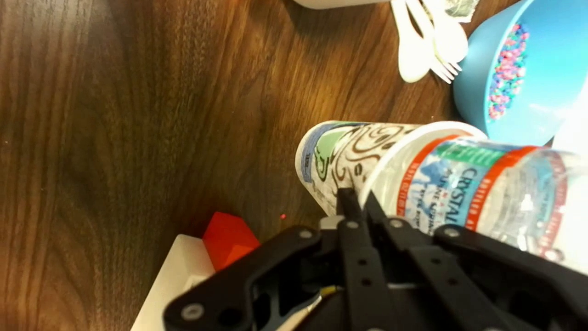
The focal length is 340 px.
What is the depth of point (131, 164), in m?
0.261
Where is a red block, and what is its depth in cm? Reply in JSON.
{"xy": [229, 239], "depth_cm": 27.0}
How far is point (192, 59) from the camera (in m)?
0.255
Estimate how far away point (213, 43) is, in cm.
25.7
